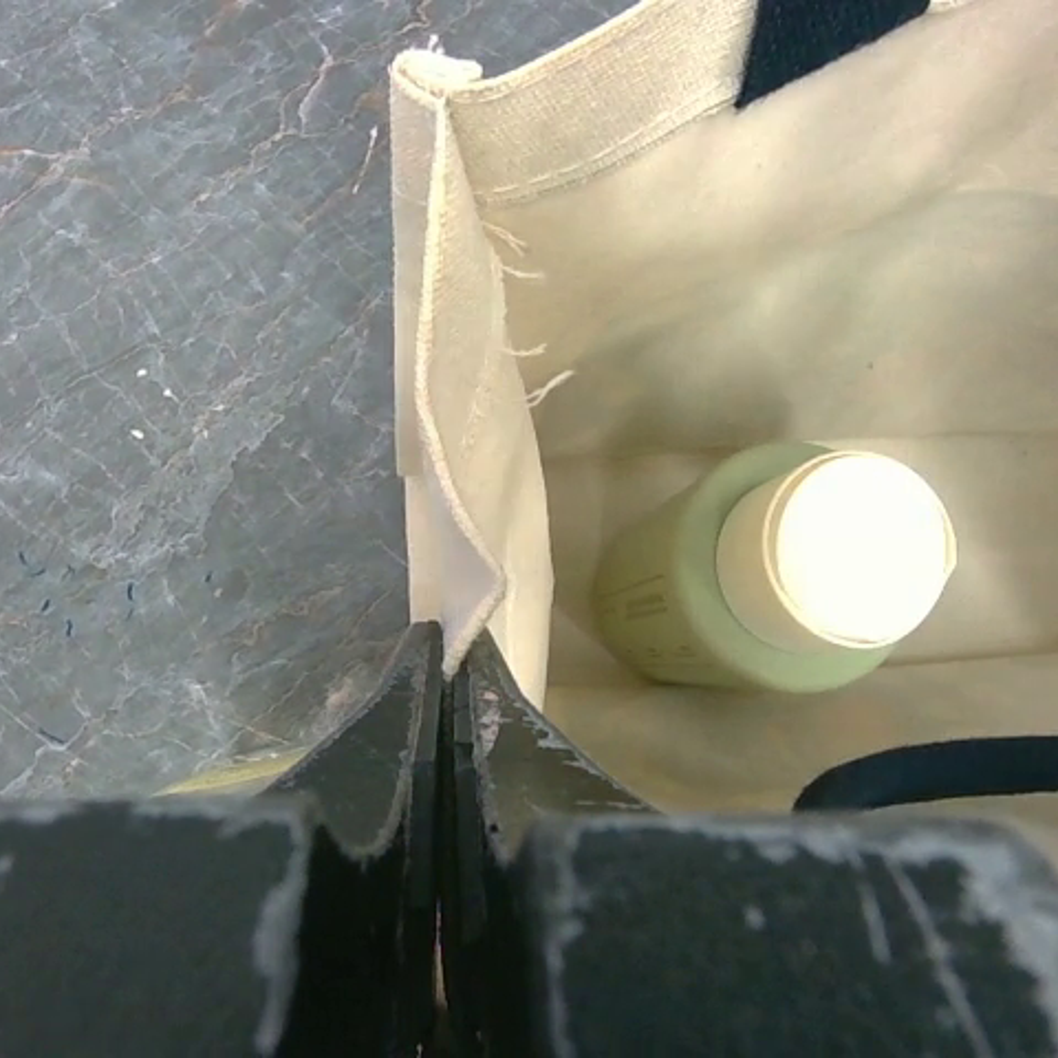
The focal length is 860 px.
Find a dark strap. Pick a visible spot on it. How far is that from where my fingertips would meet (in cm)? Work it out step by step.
Where the fingertips would meet: at (449, 638), depth ≈ 14.9 cm
Dark strap: at (1034, 761), depth ≈ 24.4 cm
Ahead = object depth - fingertip depth = 24.4 - 14.9 = 9.5 cm
Right of the fingertips ≈ 16.6 cm
Down from the fingertips ≈ 4.8 cm
Total distance = √(ahead² + right² + down²) = √(9.5² + 16.6² + 4.8²) = 19.7 cm
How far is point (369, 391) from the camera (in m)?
0.362
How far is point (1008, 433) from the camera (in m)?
0.358
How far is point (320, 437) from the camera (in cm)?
35.8
